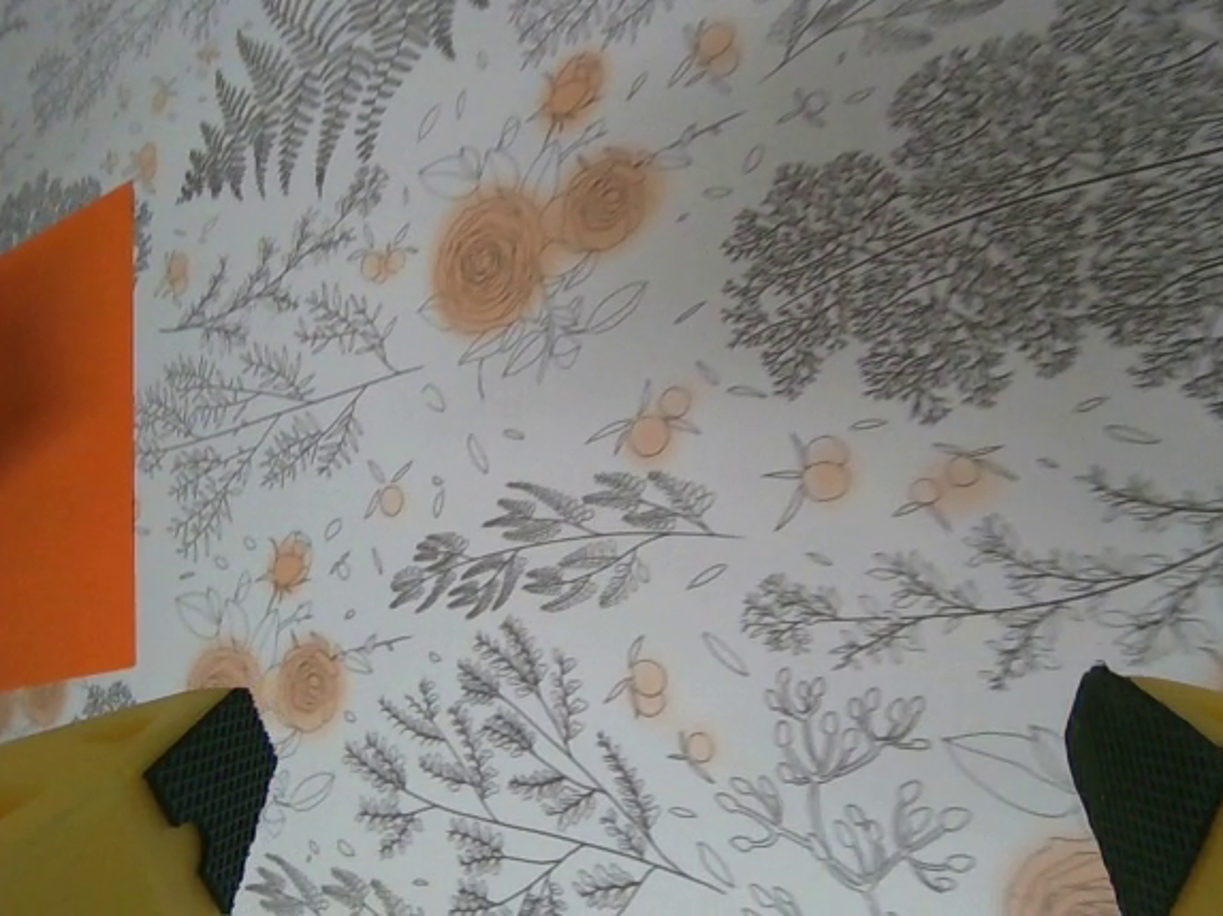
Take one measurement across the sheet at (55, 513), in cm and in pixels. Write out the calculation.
Actual span ≈ 19.6 cm
Edges: (55, 225), (55, 682)
Span in pixels = 682 − 225 = 457 px
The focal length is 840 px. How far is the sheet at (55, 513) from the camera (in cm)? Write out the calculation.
Depth = focal length × actual span / span in pixels = 840 × 19.6 / 457 = 36.0 cm
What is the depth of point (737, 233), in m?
0.212
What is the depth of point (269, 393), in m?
0.285
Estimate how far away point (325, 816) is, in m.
0.247
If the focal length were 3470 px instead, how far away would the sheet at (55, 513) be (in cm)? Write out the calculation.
Depth = focal length × actual span / span in pixels = 3470 × 19.6 / 457 = 148.8 cm
